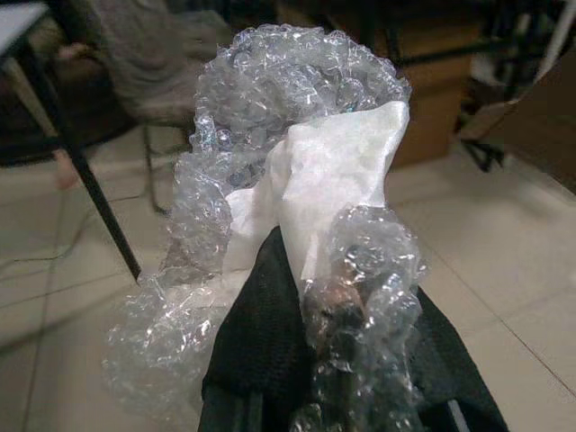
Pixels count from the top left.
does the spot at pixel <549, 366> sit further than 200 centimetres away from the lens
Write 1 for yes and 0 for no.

0

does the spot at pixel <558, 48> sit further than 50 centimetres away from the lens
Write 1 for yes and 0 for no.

1

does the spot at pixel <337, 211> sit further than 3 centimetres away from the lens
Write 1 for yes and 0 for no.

1

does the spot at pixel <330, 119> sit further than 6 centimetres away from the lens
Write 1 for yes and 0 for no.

1

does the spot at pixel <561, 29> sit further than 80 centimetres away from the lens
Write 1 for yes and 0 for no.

1

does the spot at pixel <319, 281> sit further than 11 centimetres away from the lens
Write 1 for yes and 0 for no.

0

